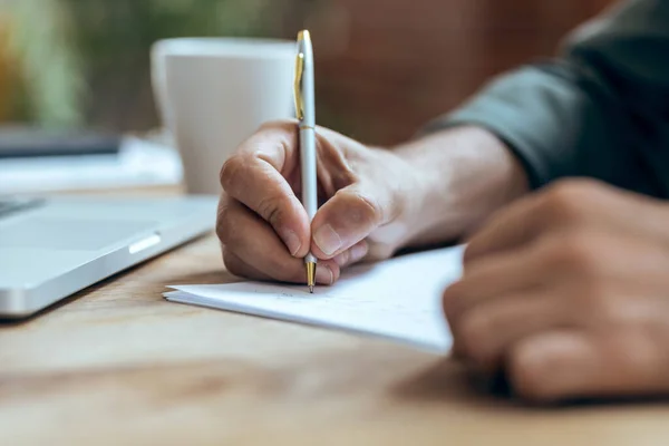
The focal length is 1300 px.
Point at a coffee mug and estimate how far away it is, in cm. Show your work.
Location: (219, 97)
Opposite edges: (178, 151), (264, 39)
Size in the image = √((264 - 178)² + (151 - 39)²) = 141 px
Real size ≈ 9.9 cm
Distance from the camera = focal length · real size / size in the image = 1300 · 9.9 / 141 = 91.3 cm
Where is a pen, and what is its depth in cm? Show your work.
Location: (308, 137)
Opposite edges: (303, 30), (312, 291)
Size in the image = √((312 - 303)² + (291 - 30)²) = 261 px
Real size ≈ 13.0 cm
Distance from the camera = focal length · real size / size in the image = 1300 · 13.0 / 261 = 64.8 cm
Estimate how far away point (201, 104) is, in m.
0.916
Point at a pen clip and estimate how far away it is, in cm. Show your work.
Location: (299, 86)
Opposite edges: (300, 52), (300, 119)
Size in the image = 119 - 52 = 67 px
Real size ≈ 3.3 cm
Distance from the camera = focal length · real size / size in the image = 1300 · 3.3 / 67 = 64.0 cm
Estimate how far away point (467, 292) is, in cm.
50.8
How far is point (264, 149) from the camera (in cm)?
65.4
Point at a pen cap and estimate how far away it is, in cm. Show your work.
Location: (307, 79)
Opposite edges: (304, 30), (308, 126)
Size in the image = √((308 - 304)² + (126 - 30)²) = 96 px
Real size ≈ 4.8 cm
Distance from the camera = focal length · real size / size in the image = 1300 · 4.8 / 96 = 65.0 cm
